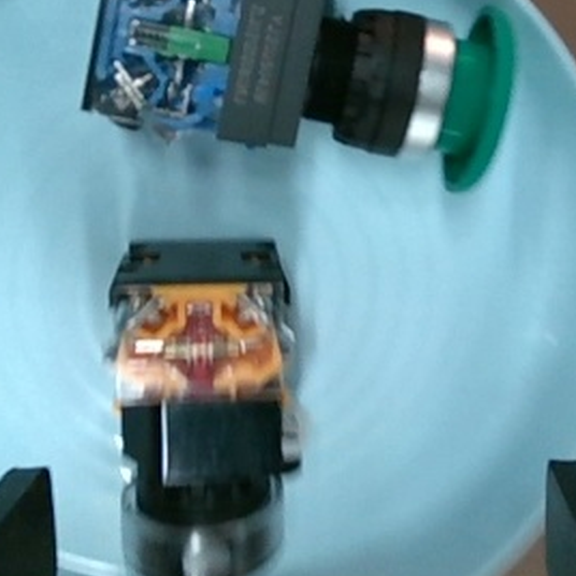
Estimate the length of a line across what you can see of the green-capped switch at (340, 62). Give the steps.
Actual size ≈ 7.8 cm
Opposite edges: (97, 17), (511, 95)
Size in the image = √((511 − 97)² + (95 − 17)²) = 421 px
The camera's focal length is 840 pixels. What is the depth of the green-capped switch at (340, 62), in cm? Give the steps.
Depth = focal length × actual size ÷ size in the image = 840 × 7.8 ÷ 421 = 15.6 cm
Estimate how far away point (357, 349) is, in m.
0.198
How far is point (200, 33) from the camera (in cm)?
15.2
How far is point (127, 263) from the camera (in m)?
0.174
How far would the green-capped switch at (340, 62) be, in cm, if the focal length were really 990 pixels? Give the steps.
Depth = focal length × actual size ÷ size in the image = 990 × 7.8 ÷ 421 = 18.3 cm
